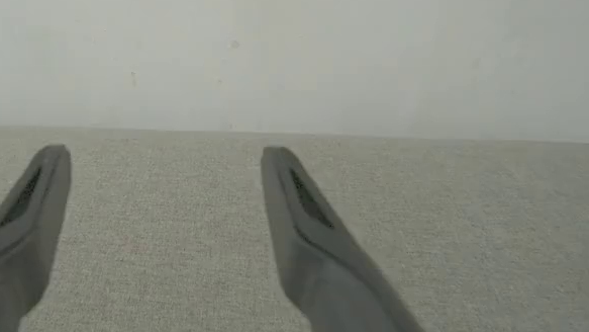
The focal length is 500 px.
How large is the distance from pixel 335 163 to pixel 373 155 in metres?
0.038

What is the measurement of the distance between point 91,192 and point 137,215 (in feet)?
0.164

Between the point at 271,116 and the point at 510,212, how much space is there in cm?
30.5

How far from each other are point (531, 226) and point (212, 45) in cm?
36.1

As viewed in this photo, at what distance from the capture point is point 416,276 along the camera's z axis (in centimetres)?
32.8

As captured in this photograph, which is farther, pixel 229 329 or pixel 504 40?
pixel 504 40

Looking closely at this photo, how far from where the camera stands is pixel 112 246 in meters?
0.307

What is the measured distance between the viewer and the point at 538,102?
64.3cm

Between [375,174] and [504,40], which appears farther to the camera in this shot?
[504,40]

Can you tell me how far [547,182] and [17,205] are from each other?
1.426 ft

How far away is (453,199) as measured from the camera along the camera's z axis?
0.406 metres

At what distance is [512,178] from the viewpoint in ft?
1.458

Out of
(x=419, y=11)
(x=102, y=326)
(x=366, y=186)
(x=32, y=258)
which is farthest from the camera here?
(x=419, y=11)

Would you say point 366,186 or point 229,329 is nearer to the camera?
point 229,329

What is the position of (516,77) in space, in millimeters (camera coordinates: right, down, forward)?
(244, -101, 624)

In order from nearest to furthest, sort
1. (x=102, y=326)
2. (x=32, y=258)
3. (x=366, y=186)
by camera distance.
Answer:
(x=32, y=258) → (x=102, y=326) → (x=366, y=186)

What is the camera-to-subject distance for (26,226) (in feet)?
0.262

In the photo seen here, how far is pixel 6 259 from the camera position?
7.3 centimetres

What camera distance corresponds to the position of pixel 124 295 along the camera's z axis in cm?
27.5

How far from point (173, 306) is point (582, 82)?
0.551 meters

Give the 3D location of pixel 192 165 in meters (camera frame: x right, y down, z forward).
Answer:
(-0.084, -0.001, 0.415)

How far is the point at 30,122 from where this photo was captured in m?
0.608

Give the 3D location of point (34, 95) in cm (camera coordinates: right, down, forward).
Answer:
(-33.2, -9.1, 59.0)
